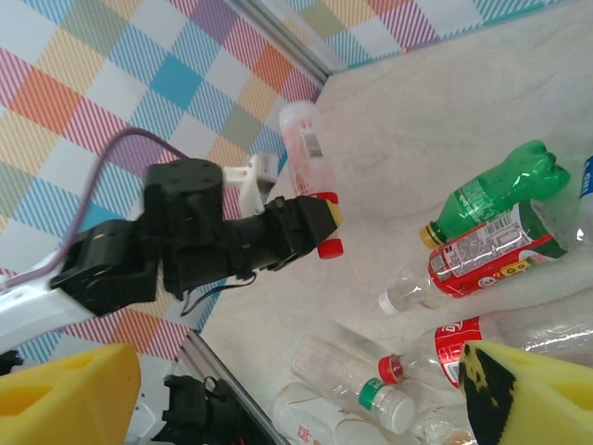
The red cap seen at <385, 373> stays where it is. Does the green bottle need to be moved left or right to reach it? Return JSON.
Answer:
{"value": "left"}
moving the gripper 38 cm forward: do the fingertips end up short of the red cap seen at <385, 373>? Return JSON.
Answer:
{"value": false}
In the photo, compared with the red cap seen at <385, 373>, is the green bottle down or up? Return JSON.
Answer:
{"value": "up"}
